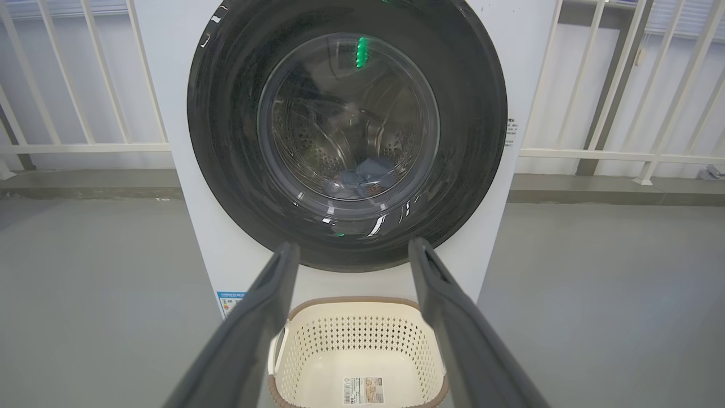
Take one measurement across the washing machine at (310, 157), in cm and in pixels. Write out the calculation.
Physical size ≈ 55.4 cm
Endpoints: (174, 157), (516, 157)
Size in pixels = 516 − 174 = 342 px
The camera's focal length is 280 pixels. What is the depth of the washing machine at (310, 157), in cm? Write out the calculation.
Distance = focal length × physical size / size in pixels = 280 × 55.4 / 342 = 45.4 cm
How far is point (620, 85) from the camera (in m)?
1.18
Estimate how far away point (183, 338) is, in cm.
60.2
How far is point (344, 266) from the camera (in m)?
0.49
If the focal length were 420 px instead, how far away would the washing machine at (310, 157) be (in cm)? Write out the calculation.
Distance = focal length × physical size / size in pixels = 420 × 55.4 / 342 = 68.0 cm
